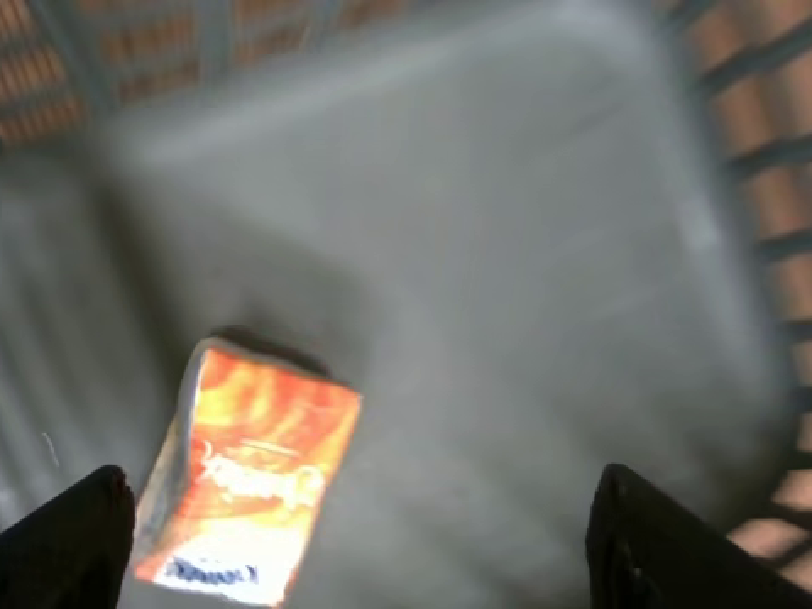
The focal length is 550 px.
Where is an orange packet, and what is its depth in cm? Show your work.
Location: (249, 459)
Opposite edges: (161, 451), (319, 509)
Span in the image = sqrt((319 - 161)**2 + (509 - 451)**2) = 168 px
Physical span ~ 5.4 cm
Depth = focal length * physical span / span in the image = 550 * 5.4 / 168 = 17.7 cm
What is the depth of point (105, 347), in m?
0.19
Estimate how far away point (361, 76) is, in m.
0.21
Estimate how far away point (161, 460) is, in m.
0.18
